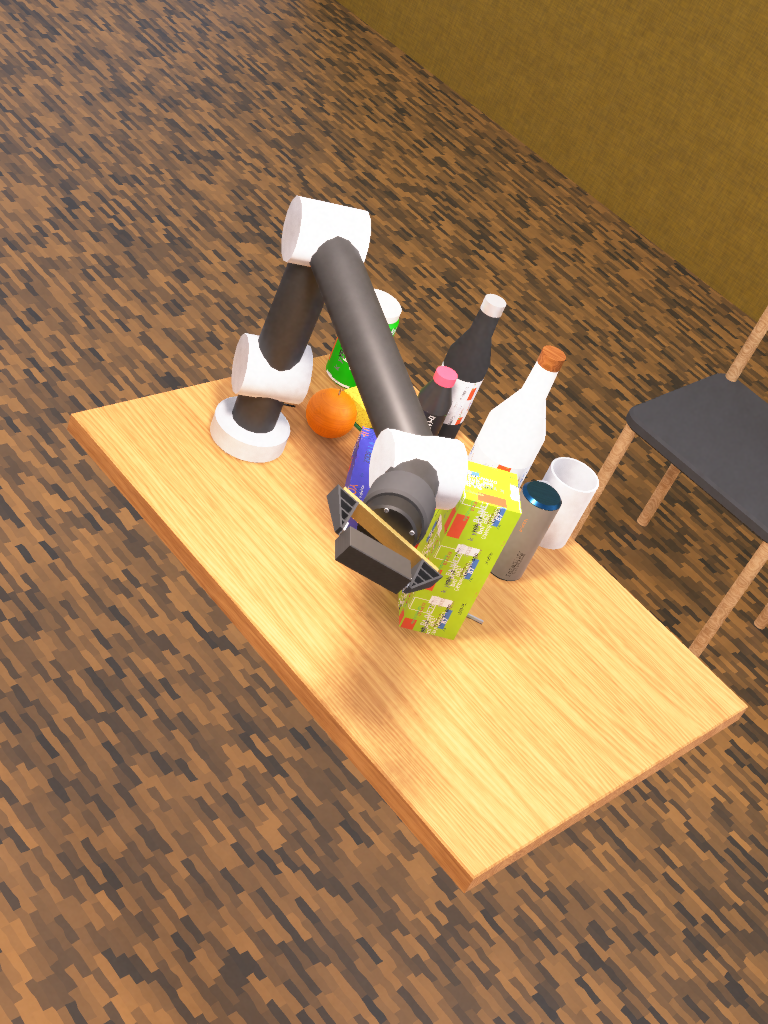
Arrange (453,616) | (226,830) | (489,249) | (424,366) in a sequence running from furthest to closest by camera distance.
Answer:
(489,249), (424,366), (226,830), (453,616)

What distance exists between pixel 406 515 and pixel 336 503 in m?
0.071

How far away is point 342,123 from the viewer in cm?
463.9

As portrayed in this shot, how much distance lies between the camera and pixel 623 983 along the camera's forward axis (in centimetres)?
246.9

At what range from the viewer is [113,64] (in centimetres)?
439.7

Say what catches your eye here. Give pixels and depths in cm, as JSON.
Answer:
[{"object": "can", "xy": [527, 529], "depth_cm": 176.9}, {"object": "box", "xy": [463, 551], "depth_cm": 161.9}]

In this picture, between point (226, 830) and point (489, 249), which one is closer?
point (226, 830)

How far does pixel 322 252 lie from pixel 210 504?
346 millimetres

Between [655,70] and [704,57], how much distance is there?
0.182 meters

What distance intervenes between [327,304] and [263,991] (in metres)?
1.169

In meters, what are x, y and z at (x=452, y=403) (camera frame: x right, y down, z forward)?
(0.094, -0.149, 1.954)

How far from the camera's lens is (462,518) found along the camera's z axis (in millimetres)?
1587

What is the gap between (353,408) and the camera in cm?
190.3

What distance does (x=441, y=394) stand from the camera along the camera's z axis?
6.214ft

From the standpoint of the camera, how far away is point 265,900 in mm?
2348

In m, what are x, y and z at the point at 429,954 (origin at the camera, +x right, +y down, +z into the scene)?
(0.076, 0.740, 2.378)

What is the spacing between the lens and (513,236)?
4452 mm

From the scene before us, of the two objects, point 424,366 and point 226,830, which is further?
point 424,366
